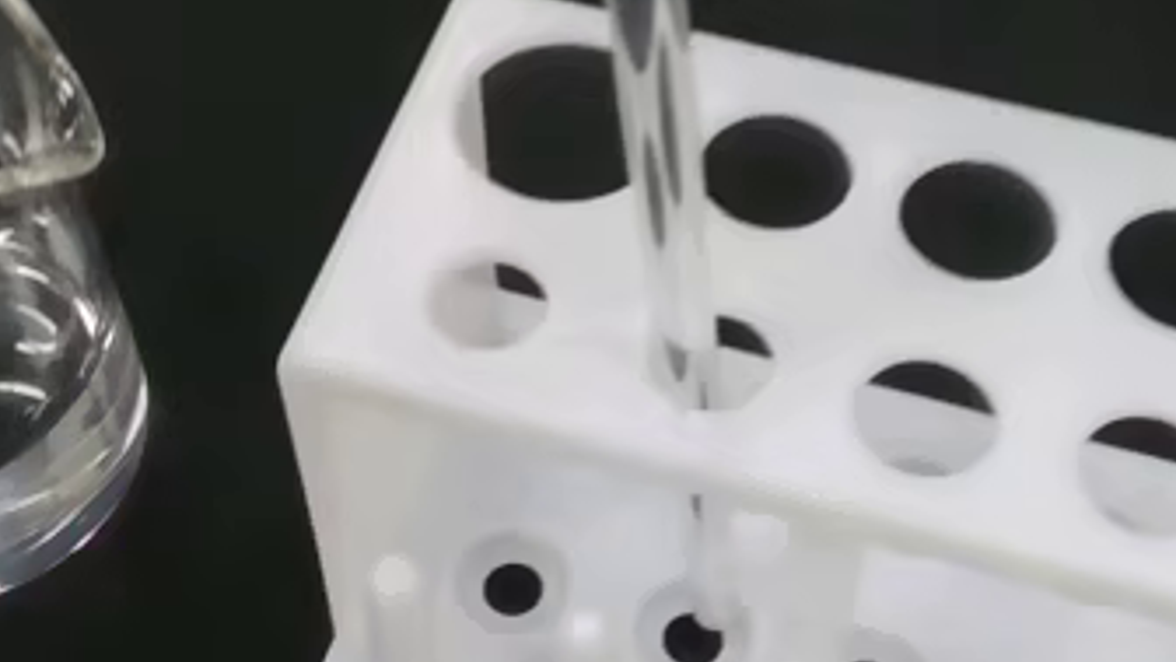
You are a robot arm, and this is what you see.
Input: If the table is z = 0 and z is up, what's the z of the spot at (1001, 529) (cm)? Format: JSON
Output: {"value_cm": 9.0}
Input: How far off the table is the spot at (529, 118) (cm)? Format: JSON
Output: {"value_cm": 0.0}
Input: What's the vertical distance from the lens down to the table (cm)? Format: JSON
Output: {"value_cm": 32.4}
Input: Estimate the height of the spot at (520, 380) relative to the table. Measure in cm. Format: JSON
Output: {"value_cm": 8.9}
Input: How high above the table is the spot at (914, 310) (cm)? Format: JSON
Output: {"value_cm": 8.8}
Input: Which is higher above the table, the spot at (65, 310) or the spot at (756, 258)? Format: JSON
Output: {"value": "spot at (756, 258)"}
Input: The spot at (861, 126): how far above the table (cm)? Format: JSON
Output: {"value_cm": 8.7}
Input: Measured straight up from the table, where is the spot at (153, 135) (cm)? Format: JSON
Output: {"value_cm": 0.0}
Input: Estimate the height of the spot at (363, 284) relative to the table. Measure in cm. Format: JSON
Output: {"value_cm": 8.7}
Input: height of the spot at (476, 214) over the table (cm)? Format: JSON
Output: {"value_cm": 8.7}
